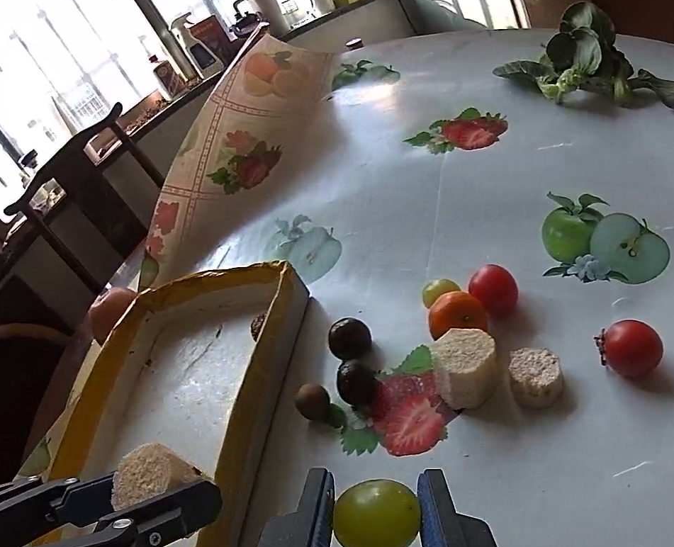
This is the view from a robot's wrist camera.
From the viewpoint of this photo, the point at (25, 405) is 116.3 centimeters away.
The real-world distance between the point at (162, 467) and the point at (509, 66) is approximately 48.9 centimeters.
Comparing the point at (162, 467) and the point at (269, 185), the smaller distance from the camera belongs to the point at (162, 467).
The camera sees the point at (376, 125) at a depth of 44.6 centimeters.
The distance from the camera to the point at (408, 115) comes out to 43.4 centimeters.
